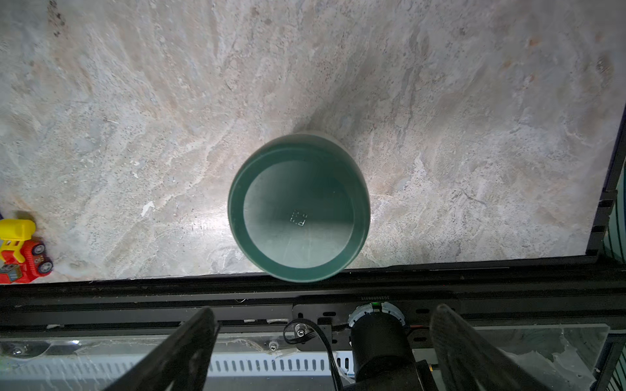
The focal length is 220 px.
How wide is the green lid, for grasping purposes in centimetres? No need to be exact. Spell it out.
Eight centimetres.
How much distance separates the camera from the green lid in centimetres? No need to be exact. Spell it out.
Twelve centimetres.
